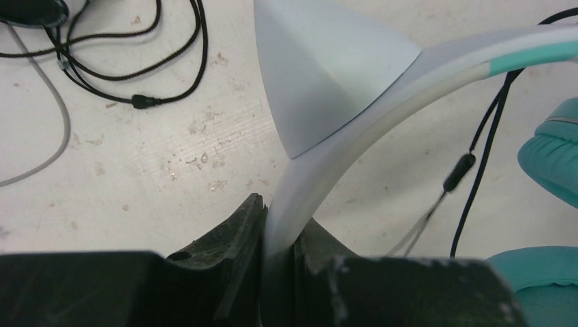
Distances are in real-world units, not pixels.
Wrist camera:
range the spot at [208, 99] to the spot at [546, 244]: 42 cm
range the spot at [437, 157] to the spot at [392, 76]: 30 cm
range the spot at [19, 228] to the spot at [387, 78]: 40 cm
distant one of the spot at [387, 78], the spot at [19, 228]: the spot at [19, 228]
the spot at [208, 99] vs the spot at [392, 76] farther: the spot at [208, 99]
